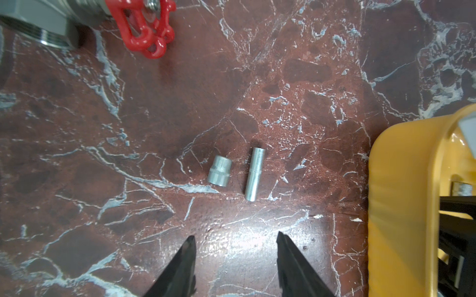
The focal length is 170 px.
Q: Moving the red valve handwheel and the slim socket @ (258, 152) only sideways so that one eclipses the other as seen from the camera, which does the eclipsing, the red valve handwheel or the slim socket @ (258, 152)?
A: the red valve handwheel
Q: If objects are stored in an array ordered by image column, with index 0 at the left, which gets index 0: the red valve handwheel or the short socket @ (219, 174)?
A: the red valve handwheel
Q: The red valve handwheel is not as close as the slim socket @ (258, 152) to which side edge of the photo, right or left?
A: right
